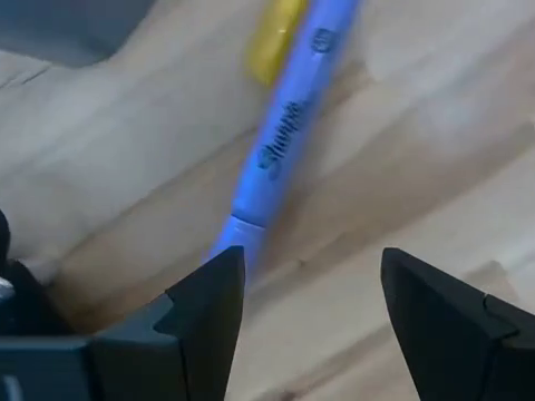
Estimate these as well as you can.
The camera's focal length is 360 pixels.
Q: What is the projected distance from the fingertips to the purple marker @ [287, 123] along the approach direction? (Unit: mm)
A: It's 36 mm.
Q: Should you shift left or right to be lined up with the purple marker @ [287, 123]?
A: Left, judging by the image.
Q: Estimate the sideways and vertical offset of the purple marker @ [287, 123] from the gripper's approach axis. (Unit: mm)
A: The gripper should go 10 mm left and 39 mm up.
